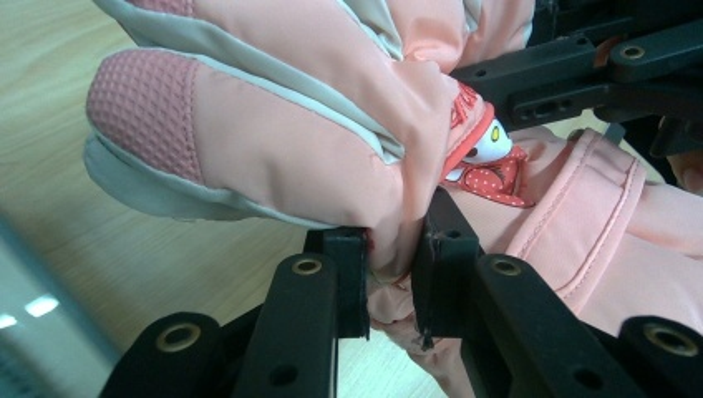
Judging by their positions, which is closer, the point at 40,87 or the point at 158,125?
the point at 158,125

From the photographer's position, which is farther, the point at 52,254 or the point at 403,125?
the point at 52,254

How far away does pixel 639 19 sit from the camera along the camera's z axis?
0.123 m

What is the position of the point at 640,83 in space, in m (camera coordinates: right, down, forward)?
(0.100, -0.039, 0.122)

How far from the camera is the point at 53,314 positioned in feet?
0.650

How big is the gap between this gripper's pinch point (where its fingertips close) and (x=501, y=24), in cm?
7.6

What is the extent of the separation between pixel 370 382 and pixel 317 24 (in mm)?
231

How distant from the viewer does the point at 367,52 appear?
7.6 centimetres

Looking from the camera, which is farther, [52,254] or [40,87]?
[40,87]

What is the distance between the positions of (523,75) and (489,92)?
1.1cm

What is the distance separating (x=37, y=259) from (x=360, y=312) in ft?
0.741

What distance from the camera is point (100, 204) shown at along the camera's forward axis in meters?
0.230

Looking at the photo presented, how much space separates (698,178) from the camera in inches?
6.11

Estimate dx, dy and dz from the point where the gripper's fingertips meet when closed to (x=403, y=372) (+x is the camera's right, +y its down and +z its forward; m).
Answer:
(0.027, 0.114, 0.136)

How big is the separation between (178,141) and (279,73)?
25 millimetres

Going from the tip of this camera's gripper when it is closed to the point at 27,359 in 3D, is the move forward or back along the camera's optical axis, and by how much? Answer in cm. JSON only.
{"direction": "forward", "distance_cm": 7.5}

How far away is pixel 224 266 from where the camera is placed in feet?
0.786

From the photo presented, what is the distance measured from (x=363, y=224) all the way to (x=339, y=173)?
0.56 inches

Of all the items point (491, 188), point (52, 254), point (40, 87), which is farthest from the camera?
point (40, 87)

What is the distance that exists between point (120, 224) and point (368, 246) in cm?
20.8

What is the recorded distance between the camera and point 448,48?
0.100m

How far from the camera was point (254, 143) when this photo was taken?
7.3cm

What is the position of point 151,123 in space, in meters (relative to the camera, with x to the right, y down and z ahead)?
(-0.039, -0.015, 0.070)

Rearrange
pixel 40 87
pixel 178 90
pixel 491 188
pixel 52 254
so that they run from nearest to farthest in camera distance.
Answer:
pixel 178 90 < pixel 491 188 < pixel 52 254 < pixel 40 87

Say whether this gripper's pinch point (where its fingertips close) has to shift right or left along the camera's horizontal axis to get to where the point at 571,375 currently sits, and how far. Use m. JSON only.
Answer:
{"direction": "right", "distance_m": 0.017}

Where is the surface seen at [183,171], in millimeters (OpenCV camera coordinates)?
(-34, -5, 73)

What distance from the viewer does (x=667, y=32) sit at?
11.8 cm
